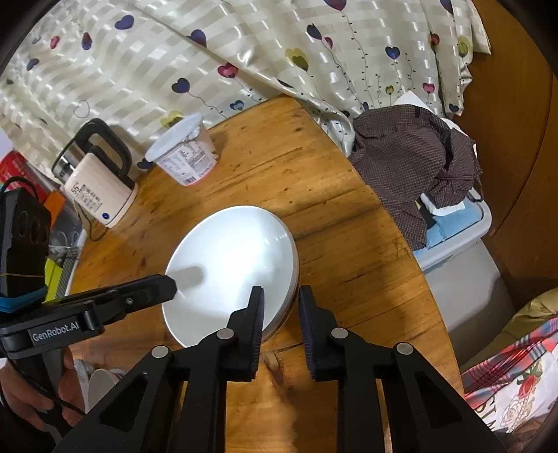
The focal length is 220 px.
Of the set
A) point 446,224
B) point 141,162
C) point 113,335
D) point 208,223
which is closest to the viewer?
point 208,223

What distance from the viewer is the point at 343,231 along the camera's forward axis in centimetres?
18.9

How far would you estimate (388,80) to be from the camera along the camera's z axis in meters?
0.469

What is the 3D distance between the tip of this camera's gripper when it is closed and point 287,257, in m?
0.024

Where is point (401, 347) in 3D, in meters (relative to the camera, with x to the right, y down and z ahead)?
(0.047, 0.043, 0.065)

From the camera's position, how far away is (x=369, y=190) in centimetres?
20.1

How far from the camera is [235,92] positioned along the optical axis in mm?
457

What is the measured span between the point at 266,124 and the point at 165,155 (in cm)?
19.3

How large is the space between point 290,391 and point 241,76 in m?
0.608

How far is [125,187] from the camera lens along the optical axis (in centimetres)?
41.7

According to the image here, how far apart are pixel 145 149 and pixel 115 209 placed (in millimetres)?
183

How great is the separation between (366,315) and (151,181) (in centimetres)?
51.5

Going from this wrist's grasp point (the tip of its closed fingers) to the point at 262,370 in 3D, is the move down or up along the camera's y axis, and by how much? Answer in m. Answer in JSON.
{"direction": "down", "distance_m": 0.072}

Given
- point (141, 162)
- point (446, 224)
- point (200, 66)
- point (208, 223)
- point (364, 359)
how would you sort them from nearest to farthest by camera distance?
1. point (364, 359)
2. point (208, 223)
3. point (200, 66)
4. point (446, 224)
5. point (141, 162)

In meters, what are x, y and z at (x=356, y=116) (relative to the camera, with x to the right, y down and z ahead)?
(0.219, -0.336, 0.507)

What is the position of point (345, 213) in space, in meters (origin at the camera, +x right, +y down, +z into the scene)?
(0.064, -0.022, 0.198)

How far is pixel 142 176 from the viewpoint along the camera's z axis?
0.503 metres

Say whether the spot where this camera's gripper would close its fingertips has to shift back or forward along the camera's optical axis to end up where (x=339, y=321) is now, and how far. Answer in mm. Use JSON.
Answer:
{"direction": "forward", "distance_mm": 20}

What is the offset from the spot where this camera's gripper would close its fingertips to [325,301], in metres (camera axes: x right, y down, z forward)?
(0.036, 0.015, 0.033)

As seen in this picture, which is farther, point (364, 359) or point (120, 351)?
point (120, 351)

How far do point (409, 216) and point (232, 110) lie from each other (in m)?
0.533

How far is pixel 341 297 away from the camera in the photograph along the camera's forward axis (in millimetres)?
159

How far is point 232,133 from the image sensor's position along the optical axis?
0.398m

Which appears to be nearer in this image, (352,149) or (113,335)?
(113,335)

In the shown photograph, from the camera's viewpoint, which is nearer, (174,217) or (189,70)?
(174,217)

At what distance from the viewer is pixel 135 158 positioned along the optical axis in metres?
0.467

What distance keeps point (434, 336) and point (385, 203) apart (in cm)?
41.4
